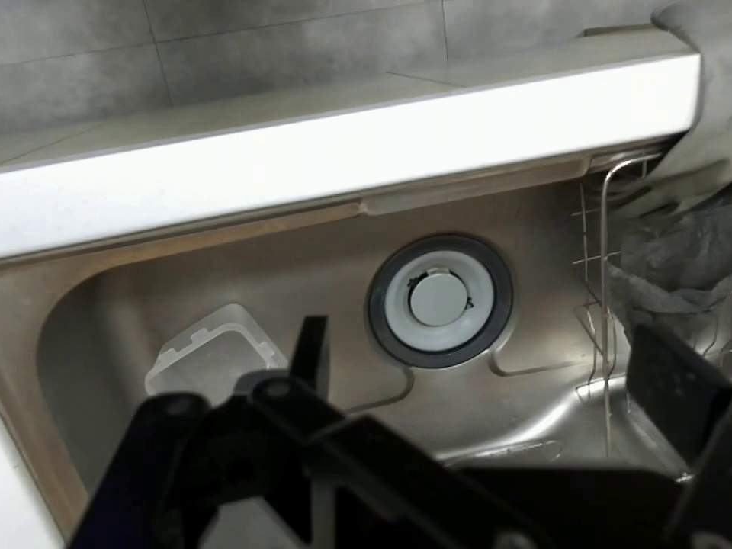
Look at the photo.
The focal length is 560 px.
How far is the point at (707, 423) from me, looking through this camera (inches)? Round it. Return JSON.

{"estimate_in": 5}

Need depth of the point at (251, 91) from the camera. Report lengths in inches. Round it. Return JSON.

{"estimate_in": 49}

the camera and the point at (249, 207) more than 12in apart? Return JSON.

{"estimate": true}

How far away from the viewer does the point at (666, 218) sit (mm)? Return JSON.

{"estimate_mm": 561}

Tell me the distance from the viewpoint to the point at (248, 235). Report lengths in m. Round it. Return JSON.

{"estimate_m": 0.45}

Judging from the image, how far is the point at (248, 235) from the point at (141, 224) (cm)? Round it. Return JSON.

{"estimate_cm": 8}

